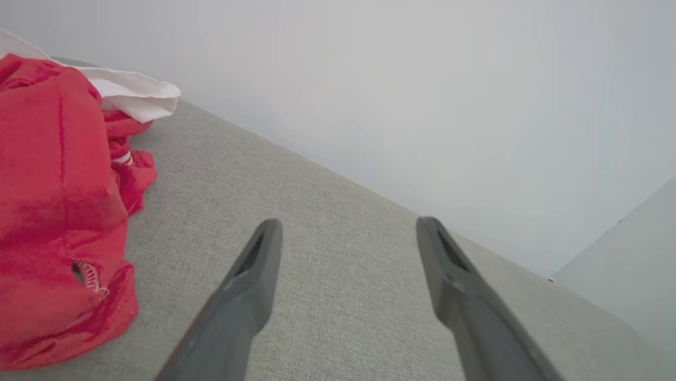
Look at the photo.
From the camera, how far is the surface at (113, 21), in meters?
0.50m.
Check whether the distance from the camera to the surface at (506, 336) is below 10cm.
Yep.
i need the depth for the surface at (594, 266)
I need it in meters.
0.80m.
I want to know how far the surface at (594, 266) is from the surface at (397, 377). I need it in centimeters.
80cm.
